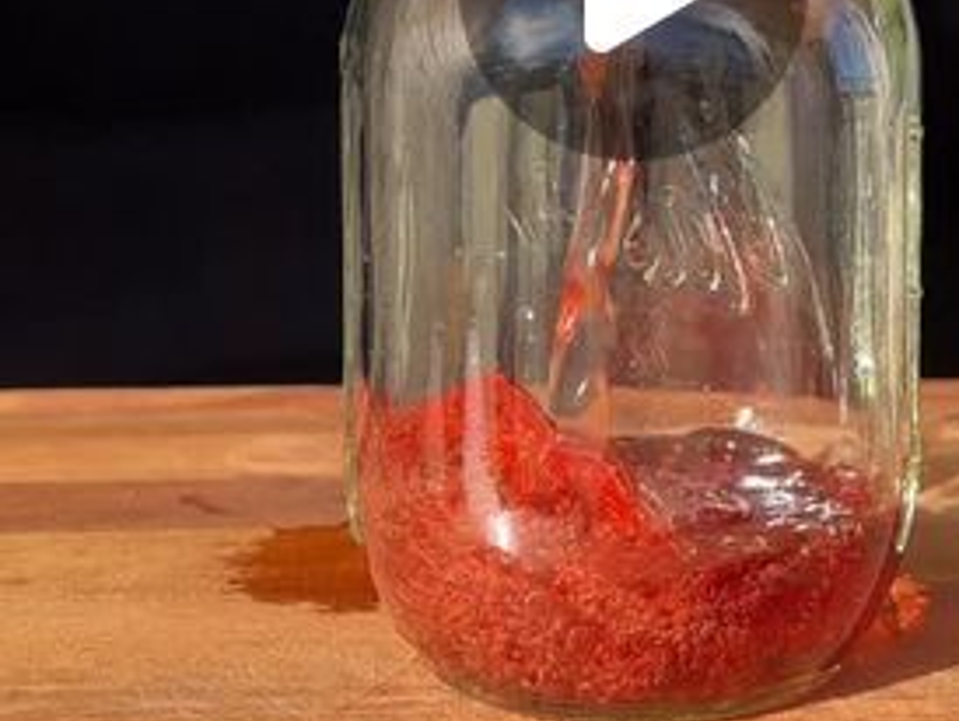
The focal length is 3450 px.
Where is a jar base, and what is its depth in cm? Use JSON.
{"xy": [673, 708], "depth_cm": 44.5}
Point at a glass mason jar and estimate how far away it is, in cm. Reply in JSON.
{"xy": [610, 292], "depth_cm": 52.1}
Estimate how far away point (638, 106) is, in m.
0.505
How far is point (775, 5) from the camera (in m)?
0.485
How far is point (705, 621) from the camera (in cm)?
44.2
